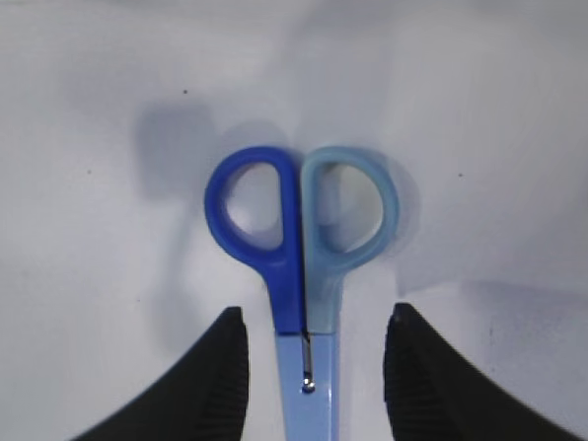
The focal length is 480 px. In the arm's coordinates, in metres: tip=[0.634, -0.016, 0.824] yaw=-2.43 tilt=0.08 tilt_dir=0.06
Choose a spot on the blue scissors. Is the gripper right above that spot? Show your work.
Blue scissors: pixel (301, 246)
Where the gripper would land: (316, 284)
Gap right in the image ≈ -0.004 m
Gap up in the image ≈ 0.010 m
Image right, in the arm's axes = (cos(yaw), sin(yaw)) = (cos(-2.43), sin(-2.43)) = (-0.757, -0.653)
Image up, in the arm's axes = (-sin(yaw), cos(yaw)) = (0.653, -0.757)
Move = gap right · image right + gap up · image up = -0.004 · (-0.757, -0.653) + 0.010 · (0.653, -0.757) = (0.010, -0.005) m
New position = tip + move = (0.634, -0.016) + (0.010, -0.005) = (0.644, -0.021) m
Length of the move = √(0.010² + (-0.005)²) = 0.011 m
Lined up (within 0.02 m)? 0.011 < 0.02, so yes
